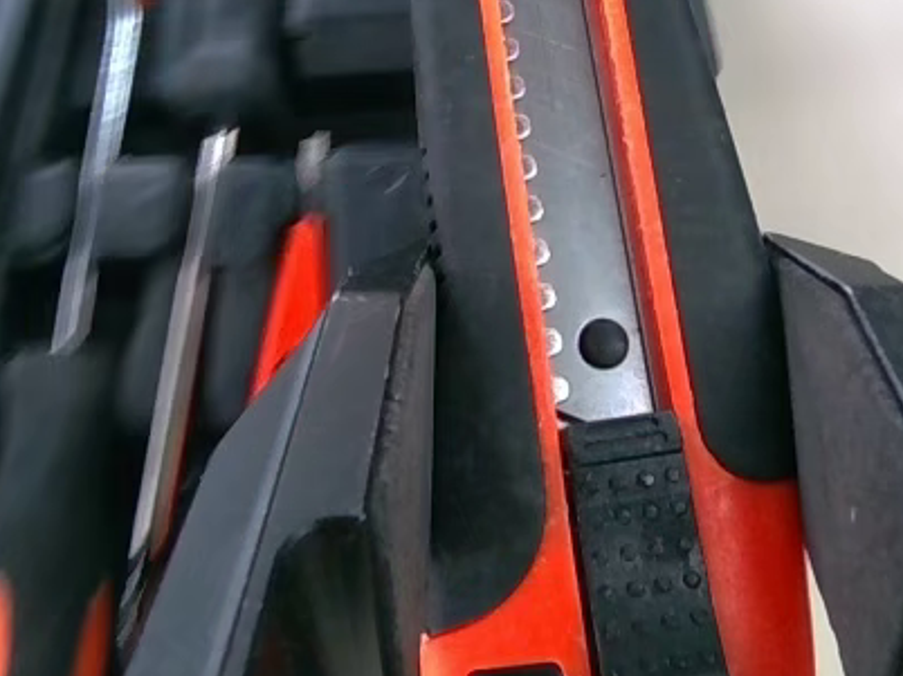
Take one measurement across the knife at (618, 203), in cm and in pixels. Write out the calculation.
Actual size ≈ 3.6 cm
Edge pixels: (432, 209), (749, 200)
Apparent size = √((749 − 432)² + (209 − 200)²) = 317 px
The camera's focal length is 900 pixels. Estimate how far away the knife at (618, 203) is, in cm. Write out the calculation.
Distance from the camera = focal length × actual size ÷ apparent size = 900 × 3.6 ÷ 317 = 10.2 cm
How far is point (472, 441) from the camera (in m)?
0.089
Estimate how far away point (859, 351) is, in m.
0.072
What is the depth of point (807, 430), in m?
0.085
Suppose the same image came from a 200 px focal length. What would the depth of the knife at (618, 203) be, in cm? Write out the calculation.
Distance from the camera = focal length × actual size ÷ apparent size = 200 × 3.6 ÷ 317 = 2.3 cm
